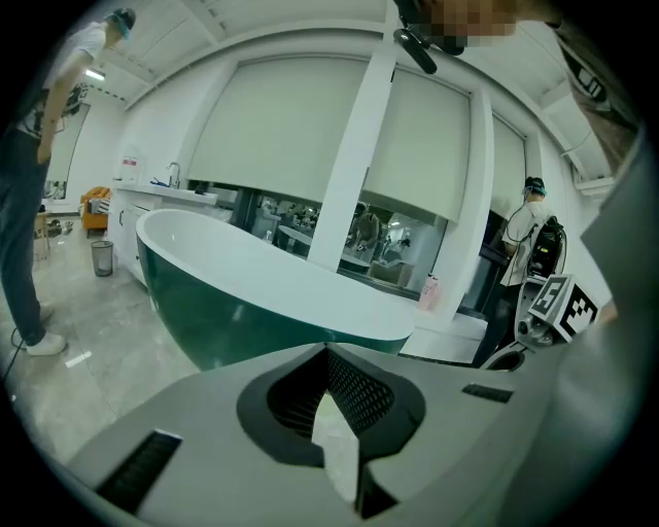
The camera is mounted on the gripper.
> Now find how far the surface at (270, 163) is from the surface at (272, 157). Answer in cm.
Around 4.5 cm.
> camera to the surface at (391, 181) distance pls
Answer in cm.
Around 98.9 cm.
> Now determine: the surface at (415, 275) or the surface at (270, 163), which is farther from the camera?
The surface at (415, 275).
> Camera-to-surface at (332, 234) range (cm)?
Around 94.3 cm.
> What's the spatial distance between the surface at (373, 189) and the surface at (391, 181) (cm)?
Around 15.1 cm.
> What's the camera depth reading for the surface at (373, 189) (cm)?
Around 101.6 cm.
